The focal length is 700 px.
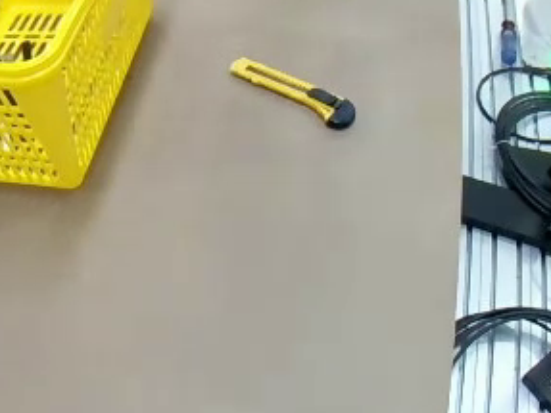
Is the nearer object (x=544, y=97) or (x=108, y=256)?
(x=108, y=256)

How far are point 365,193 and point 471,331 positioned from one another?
0.192 meters

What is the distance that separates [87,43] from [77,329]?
24.0cm

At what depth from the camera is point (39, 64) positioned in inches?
18.51

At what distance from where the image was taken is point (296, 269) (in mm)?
587

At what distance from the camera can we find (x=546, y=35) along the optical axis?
37.88 inches

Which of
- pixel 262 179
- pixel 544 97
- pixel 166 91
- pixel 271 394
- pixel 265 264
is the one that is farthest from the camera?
pixel 544 97

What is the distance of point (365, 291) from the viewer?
0.573 m

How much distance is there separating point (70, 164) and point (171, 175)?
0.325ft

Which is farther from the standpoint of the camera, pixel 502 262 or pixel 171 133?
pixel 502 262

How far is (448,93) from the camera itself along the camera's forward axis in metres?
0.712

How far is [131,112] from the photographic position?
697mm

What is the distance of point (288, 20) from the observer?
2.568 ft

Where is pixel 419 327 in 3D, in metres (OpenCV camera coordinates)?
(0.119, 0.097, 0.554)

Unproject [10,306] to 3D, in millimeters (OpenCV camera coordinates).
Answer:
(-229, 84, 565)

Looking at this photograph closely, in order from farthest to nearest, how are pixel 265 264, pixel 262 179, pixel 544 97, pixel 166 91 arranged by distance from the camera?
pixel 544 97 > pixel 166 91 > pixel 262 179 > pixel 265 264

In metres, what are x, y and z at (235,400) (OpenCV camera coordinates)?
(-0.030, 0.148, 0.517)

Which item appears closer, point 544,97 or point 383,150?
point 383,150

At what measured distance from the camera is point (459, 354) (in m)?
0.680

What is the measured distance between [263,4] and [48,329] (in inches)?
18.04

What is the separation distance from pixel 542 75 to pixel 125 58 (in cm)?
59.1

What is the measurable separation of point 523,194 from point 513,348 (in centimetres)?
20.0

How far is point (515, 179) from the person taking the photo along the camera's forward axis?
0.811 m
